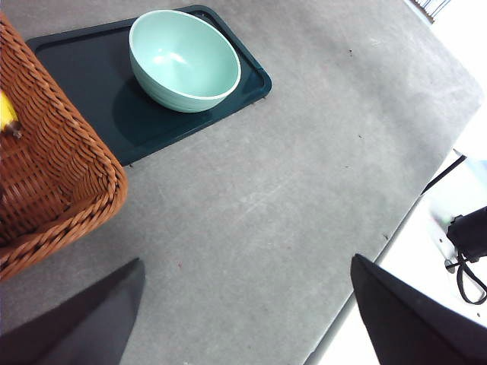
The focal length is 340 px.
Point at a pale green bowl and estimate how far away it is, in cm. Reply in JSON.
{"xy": [185, 64], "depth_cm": 42.6}
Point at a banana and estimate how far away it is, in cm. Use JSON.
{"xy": [11, 125], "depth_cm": 26.9}
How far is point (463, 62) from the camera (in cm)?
85.7
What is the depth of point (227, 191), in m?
0.38
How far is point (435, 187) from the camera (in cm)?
56.4
